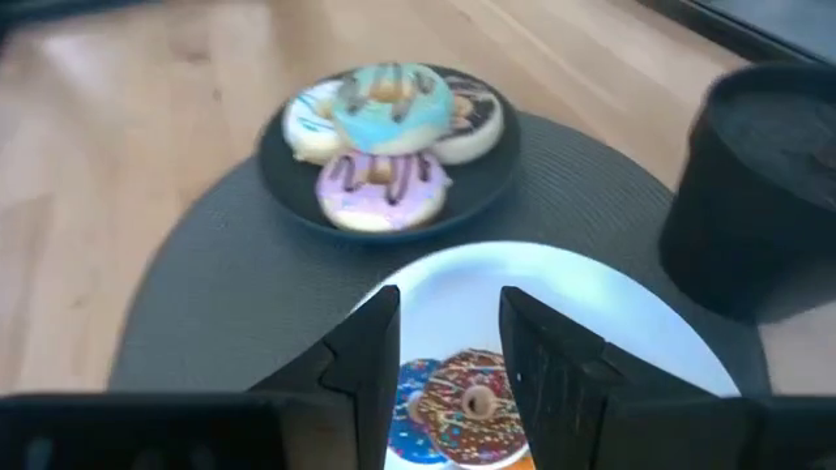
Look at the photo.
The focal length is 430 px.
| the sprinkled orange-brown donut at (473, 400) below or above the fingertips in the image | Below. |
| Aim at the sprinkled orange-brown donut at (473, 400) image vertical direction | Down. |
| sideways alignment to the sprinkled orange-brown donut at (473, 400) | 1.3 cm right. |
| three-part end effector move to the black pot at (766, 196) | 13.5 cm right, then 0.9 cm up, then 7.4 cm forward. |
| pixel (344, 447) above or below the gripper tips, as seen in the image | Below. |
